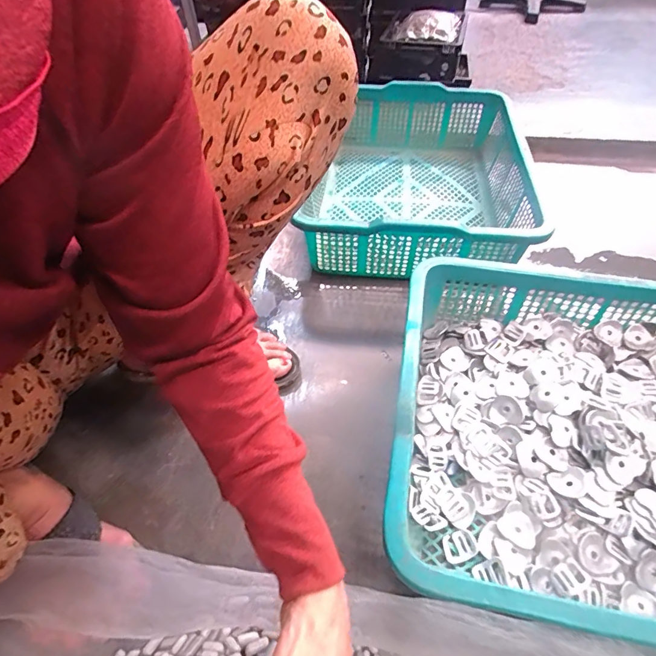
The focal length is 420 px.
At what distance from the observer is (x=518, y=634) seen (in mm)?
318

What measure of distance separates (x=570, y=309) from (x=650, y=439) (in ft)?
0.563

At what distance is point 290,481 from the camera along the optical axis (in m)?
0.298

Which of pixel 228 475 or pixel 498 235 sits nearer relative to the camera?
pixel 228 475

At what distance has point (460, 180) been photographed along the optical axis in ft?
2.785

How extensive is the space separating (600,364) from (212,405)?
450 millimetres

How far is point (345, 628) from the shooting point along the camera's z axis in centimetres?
26.1

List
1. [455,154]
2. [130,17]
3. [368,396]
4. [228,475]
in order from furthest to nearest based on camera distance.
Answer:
1. [455,154]
2. [368,396]
3. [228,475]
4. [130,17]

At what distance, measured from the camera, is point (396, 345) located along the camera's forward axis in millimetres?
599

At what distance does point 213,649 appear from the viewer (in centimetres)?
36.4

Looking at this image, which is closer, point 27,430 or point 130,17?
point 130,17

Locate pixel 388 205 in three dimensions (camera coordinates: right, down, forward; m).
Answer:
(0.114, -0.232, 0.793)

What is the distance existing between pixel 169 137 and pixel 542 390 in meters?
0.449

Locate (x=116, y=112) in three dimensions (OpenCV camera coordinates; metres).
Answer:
(-0.085, -0.086, 0.167)

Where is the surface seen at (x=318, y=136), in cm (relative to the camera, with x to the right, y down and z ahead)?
(-0.8, -15.0, 32.9)

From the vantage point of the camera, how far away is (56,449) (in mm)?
497

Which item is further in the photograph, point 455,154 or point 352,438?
point 455,154

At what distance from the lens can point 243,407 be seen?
305 mm

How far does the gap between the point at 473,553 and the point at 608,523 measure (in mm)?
133

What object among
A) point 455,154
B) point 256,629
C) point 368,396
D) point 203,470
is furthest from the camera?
point 455,154

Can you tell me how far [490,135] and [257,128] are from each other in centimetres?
69.9

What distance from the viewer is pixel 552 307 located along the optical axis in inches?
21.15

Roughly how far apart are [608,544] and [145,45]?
1.708 ft
